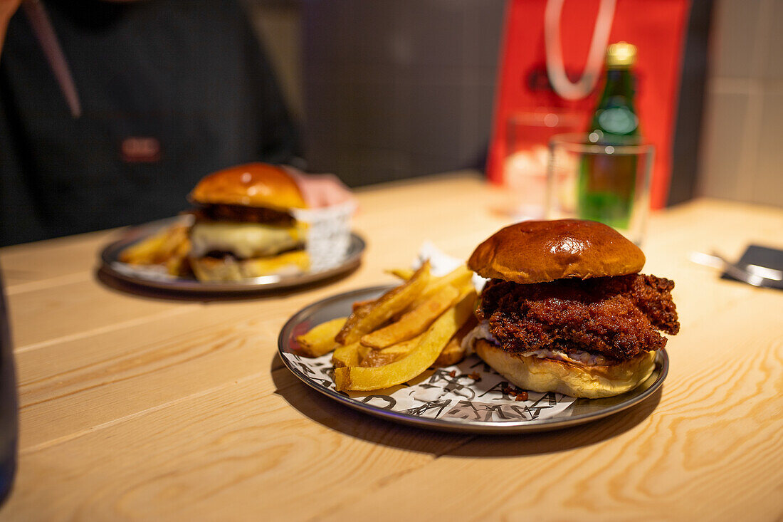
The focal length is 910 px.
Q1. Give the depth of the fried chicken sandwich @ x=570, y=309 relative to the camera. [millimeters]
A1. About 534 millimeters

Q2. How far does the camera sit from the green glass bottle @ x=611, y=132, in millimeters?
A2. About 920 millimeters

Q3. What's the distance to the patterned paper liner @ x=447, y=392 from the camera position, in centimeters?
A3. About 54.4 centimeters

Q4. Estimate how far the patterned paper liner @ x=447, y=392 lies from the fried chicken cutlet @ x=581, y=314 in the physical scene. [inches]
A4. About 3.6 inches

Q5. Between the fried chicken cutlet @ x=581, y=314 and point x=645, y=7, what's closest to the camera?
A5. The fried chicken cutlet @ x=581, y=314

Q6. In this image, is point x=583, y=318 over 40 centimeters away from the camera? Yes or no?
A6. Yes

